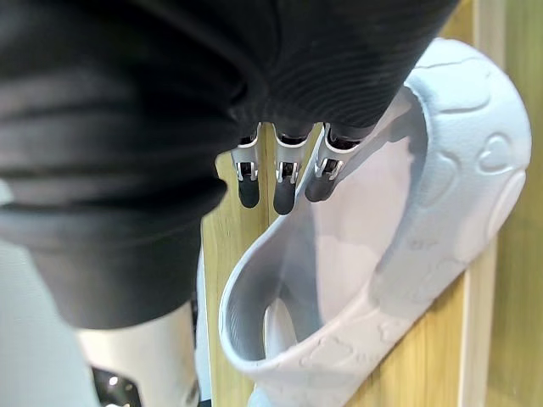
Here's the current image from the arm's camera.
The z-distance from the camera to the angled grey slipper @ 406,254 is 4 in.
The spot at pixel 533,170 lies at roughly 6 in from the camera.
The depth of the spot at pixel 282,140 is 5 in.
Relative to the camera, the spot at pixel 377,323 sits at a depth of 5 in.
